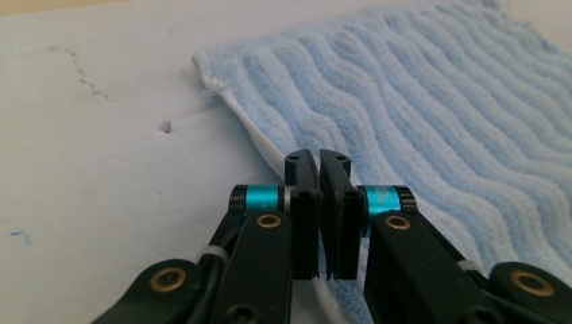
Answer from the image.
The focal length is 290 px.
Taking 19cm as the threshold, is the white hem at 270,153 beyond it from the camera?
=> no
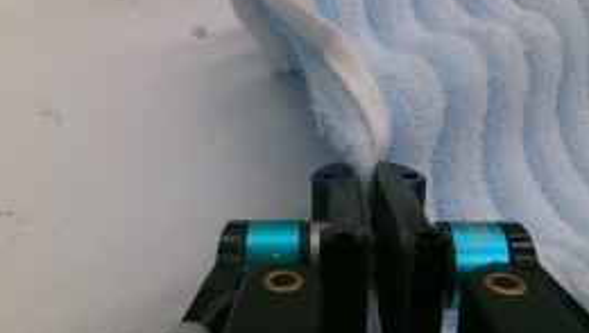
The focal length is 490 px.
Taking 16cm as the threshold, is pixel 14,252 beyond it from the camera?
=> no
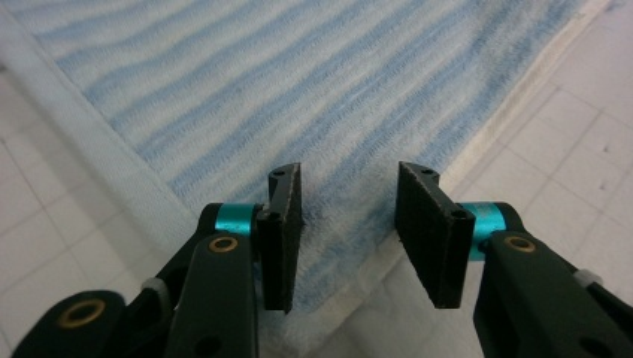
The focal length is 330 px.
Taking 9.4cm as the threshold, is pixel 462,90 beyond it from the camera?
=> yes
